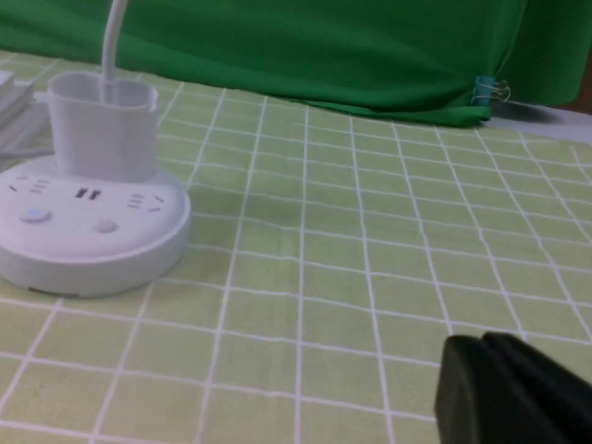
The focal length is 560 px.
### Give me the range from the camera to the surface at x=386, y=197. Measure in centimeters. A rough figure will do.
Roughly 49 centimeters

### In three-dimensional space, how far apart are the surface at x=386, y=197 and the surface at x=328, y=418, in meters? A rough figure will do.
Roughly 0.24 meters

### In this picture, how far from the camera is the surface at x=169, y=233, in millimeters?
Roughly 354 millimeters

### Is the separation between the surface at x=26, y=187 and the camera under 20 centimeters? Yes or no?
No

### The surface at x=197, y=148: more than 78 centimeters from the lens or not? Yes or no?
No

